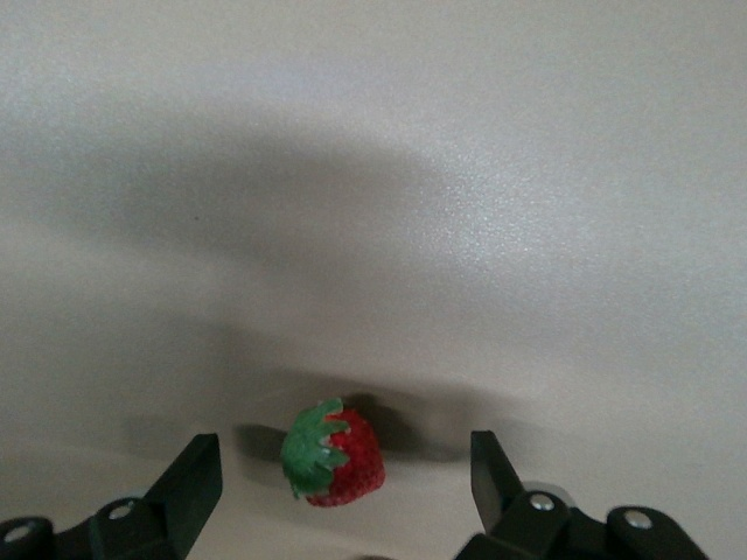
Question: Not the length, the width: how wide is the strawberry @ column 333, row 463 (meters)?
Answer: ~0.030 meters

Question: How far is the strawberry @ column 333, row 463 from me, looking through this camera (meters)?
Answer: ~0.136 meters

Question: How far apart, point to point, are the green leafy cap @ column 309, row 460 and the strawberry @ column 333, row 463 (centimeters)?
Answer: ~0.7 centimeters

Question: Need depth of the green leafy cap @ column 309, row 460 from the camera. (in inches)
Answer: ~5.4 inches

